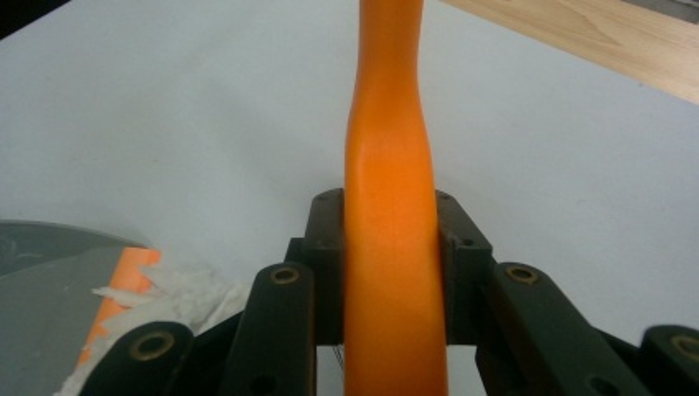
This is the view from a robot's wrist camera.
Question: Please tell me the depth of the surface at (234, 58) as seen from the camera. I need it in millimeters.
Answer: about 244 mm

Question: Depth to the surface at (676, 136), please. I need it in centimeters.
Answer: about 18.5 cm

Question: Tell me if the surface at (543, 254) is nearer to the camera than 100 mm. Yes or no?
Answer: no

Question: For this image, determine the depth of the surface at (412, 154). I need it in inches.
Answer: about 3.7 in

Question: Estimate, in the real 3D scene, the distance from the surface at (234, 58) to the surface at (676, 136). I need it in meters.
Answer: about 0.263 m

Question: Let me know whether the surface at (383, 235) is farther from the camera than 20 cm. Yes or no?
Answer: no

